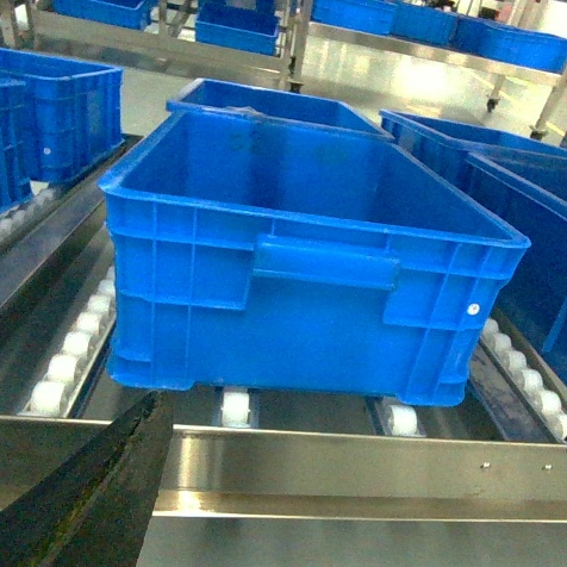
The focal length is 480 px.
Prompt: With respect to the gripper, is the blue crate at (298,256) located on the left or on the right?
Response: left

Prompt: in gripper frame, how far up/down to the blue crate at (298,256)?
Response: down by 7.2 cm

